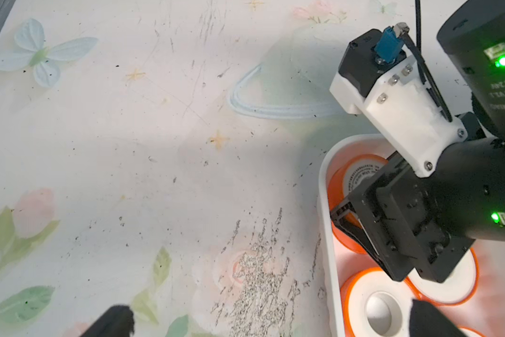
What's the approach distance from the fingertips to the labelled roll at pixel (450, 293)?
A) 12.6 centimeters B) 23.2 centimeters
A
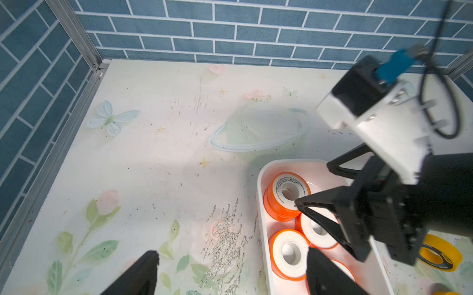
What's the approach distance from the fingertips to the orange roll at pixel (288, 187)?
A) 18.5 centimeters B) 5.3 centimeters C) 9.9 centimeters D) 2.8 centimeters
A
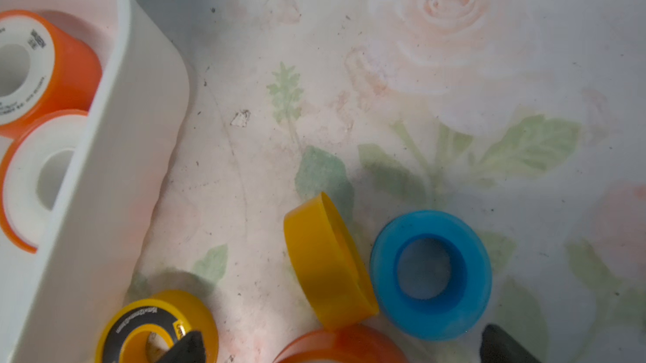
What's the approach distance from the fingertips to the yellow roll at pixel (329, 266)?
2.2 centimeters
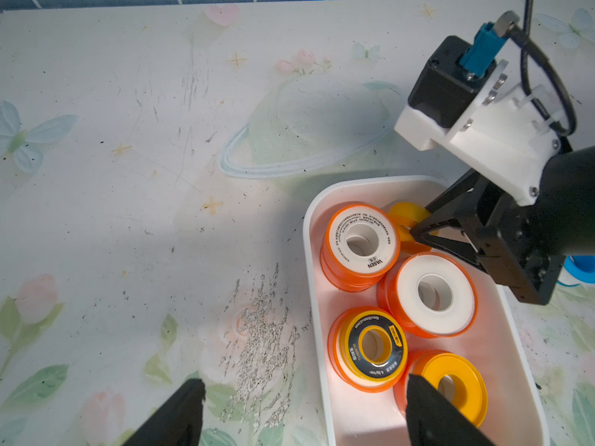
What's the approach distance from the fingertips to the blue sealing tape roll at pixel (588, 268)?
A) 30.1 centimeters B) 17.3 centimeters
B
